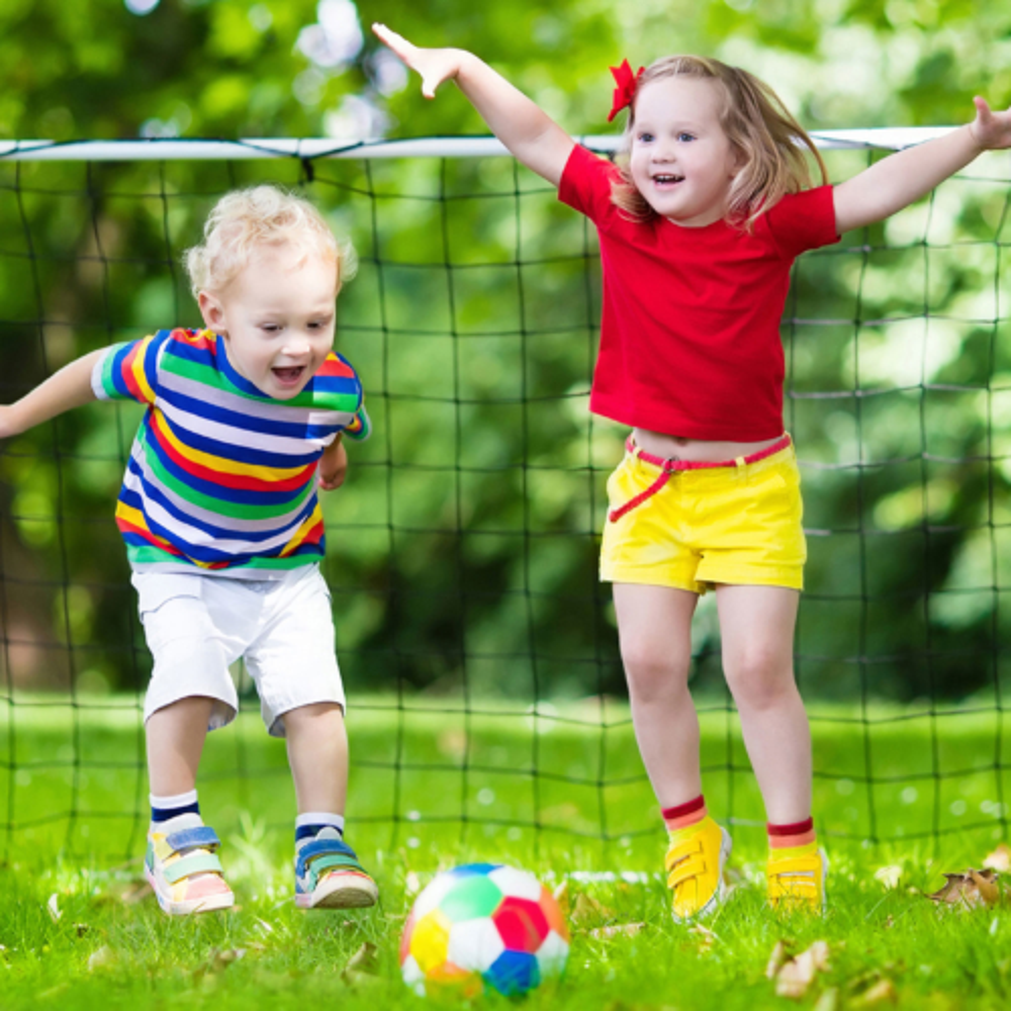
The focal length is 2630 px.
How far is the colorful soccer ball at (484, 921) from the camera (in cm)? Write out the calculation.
Opposite edges: (402, 932), (567, 932)
Real size ≈ 28.7 cm
Size in pixels = 567 − 402 = 165 px
Depth = focal length × real size ÷ size in pixels = 2630 × 28.7 ÷ 165 = 457.5 cm
